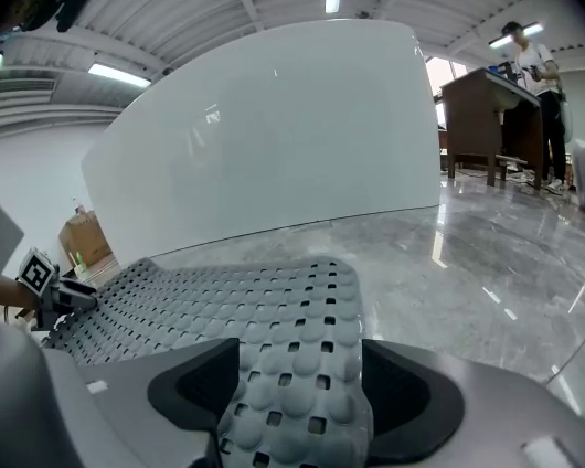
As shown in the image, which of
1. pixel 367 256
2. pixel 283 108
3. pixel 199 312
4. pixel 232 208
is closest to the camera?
pixel 199 312

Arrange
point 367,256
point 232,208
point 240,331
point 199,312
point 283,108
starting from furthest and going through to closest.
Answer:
point 232,208 → point 283,108 → point 367,256 → point 199,312 → point 240,331

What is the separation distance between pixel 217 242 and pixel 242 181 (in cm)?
19.4

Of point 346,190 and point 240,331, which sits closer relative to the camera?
point 240,331

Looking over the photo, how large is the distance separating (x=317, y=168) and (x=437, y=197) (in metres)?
0.356

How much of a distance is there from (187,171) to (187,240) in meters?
0.216

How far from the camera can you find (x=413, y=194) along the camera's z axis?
0.389 meters

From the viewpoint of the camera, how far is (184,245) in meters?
0.510

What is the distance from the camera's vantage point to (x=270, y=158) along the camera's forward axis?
399 millimetres

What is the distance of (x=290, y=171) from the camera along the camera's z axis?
0.406 meters

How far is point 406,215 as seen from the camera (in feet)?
1.182

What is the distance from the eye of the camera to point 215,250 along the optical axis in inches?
16.44

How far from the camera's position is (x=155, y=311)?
18.9 centimetres

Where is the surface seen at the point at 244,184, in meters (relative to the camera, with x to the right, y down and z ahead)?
(-0.125, -0.130, 0.427)

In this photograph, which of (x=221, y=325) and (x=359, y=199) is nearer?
(x=221, y=325)

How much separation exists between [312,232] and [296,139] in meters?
0.226

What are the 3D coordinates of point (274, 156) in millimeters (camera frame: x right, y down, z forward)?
(-45, -192, 396)

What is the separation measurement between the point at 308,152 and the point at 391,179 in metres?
0.220

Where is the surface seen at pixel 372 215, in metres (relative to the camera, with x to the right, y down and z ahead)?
(0.205, -0.050, 0.404)

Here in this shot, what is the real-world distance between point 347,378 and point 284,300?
7.5 centimetres

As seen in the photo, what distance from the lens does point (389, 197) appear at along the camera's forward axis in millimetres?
400

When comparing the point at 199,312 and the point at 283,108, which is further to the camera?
the point at 283,108

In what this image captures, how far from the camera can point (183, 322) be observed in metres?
0.128
